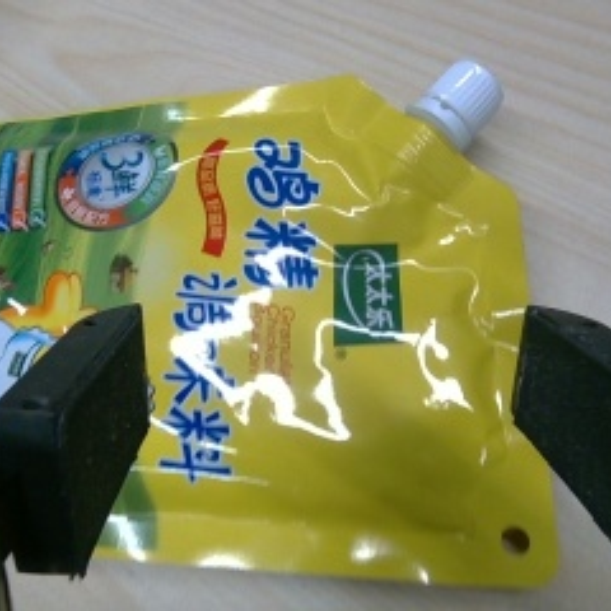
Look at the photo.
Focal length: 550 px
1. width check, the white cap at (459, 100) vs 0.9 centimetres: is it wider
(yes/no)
Yes.
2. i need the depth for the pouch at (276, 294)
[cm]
About 15.9 centimetres.
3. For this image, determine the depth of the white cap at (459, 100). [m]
About 0.159 metres.
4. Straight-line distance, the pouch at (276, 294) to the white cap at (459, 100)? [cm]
About 7.7 centimetres.
